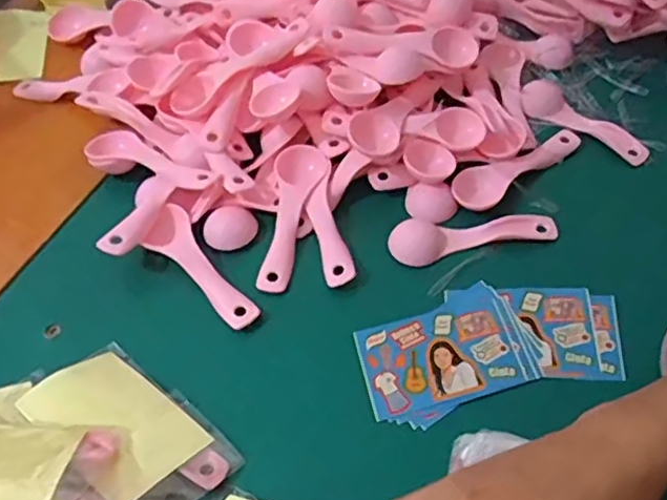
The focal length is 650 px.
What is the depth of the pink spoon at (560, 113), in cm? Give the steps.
Opposite edges: (520, 90), (649, 151)
Physical span parallel to the image plane: about 10.9 cm
Span in pixels = sqrt((649 - 520)^2 + (151 - 90)^2) = 143 px
Distance from the camera = focal length * physical span / span in pixels = 650 * 10.9 / 143 = 49.5 cm
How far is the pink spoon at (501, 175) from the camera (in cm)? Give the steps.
Opposite edges: (451, 192), (581, 140)
Physical span parallel to the image plane: about 10.1 cm
Span in pixels = sqrt((581 - 451)^2 + (192 - 140)^2) = 140 px
Distance from the camera = focal length * physical span / span in pixels = 650 * 10.1 / 140 = 46.9 cm
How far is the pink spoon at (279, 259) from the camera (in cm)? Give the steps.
Opposite edges: (309, 145), (257, 289)
Physical span parallel to the image plane: about 10.4 cm
Span in pixels = sqrt((309 - 257)^2 + (289 - 145)^2) = 153 px
Distance from the camera = focal length * physical span / span in pixels = 650 * 10.4 / 153 = 44.2 cm
